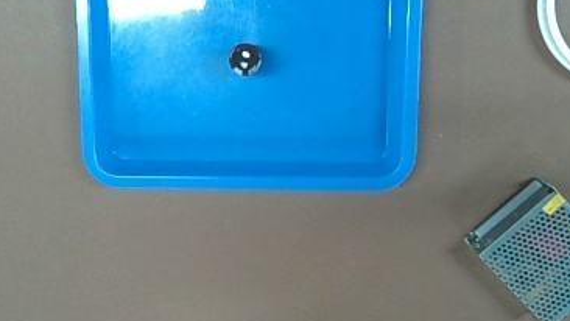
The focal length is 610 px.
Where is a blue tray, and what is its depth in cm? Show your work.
Pixel: (105, 70)
Opposite edges: (80, 53), (421, 53)
Span in pixels = 421 - 80 = 341 px
Real span ≈ 33.3 cm
Distance from the camera = focal length * real span / span in pixels = 610 * 33.3 / 341 = 59.6 cm
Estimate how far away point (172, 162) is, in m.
0.63
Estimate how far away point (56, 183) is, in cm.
64.8
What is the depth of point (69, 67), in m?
0.63
